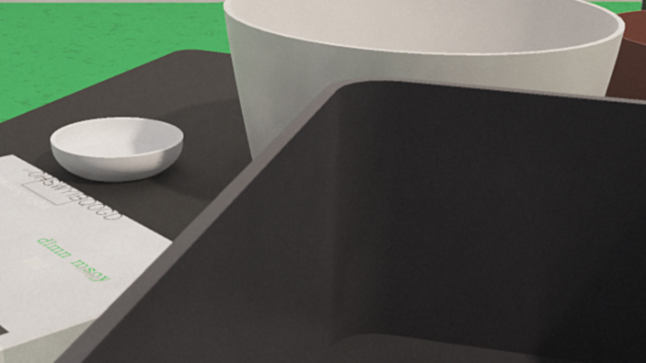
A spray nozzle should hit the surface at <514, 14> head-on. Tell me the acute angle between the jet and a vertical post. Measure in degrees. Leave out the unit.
80

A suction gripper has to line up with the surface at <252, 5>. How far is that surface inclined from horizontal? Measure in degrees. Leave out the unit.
82

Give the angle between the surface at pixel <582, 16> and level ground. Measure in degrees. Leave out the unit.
82

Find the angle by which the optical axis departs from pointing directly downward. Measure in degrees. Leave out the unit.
70

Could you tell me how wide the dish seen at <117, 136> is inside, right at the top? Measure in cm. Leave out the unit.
5.6

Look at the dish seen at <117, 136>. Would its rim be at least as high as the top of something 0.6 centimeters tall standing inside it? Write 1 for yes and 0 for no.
1

